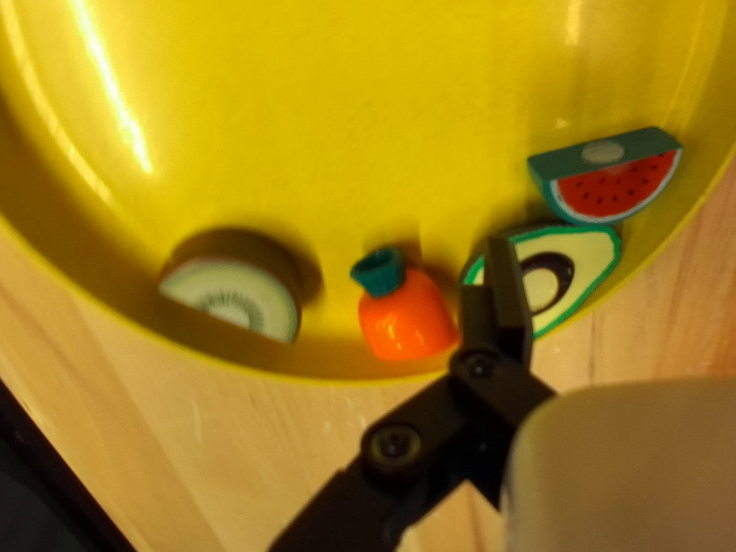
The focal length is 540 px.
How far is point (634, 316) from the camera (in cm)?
26.5
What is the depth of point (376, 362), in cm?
22.5
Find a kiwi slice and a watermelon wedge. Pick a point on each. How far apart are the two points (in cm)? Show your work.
Kiwi slice: at (229, 295), depth ~ 18.9 cm
Watermelon wedge: at (616, 184), depth ~ 19.3 cm
Gap in the image plane ~ 14.2 cm
Depth gap = 19.3 - 18.9 = 0.4 cm
Straight-line distance = sqrt(gap in the image plane**2 + depth gap**2) = sqrt(14.2**2 + 0.4**2) = 14.2 cm
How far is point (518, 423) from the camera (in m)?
0.088
